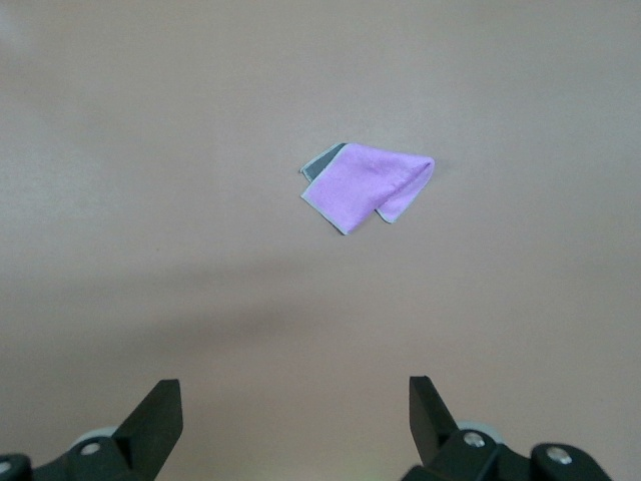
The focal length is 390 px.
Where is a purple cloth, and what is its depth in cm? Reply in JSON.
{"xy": [366, 179], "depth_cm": 62.9}
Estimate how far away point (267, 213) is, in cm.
63.1
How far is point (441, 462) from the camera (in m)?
0.096
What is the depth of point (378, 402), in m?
0.672
